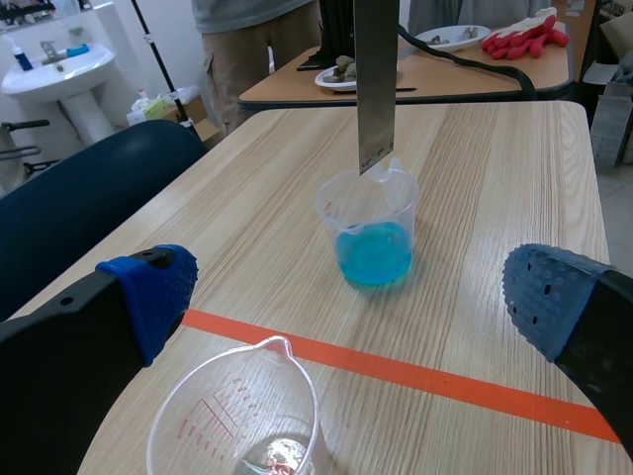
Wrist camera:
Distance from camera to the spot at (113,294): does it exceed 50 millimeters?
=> yes
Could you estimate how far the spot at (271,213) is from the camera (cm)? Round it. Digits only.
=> 51
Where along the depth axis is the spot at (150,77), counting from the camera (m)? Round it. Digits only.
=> 2.14
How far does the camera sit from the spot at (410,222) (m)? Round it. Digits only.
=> 0.34
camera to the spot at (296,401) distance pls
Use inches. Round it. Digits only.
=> 10
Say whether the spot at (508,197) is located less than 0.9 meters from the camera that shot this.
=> yes
